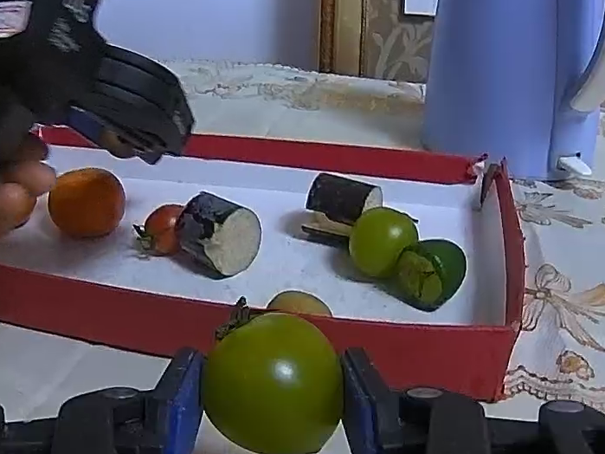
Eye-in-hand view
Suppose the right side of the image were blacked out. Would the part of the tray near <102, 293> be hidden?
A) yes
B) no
B
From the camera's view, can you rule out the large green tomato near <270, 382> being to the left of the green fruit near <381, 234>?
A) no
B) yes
A
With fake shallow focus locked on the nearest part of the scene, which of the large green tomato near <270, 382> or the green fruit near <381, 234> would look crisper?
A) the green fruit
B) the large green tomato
B
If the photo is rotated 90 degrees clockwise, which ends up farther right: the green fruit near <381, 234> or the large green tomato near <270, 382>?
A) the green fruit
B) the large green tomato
A
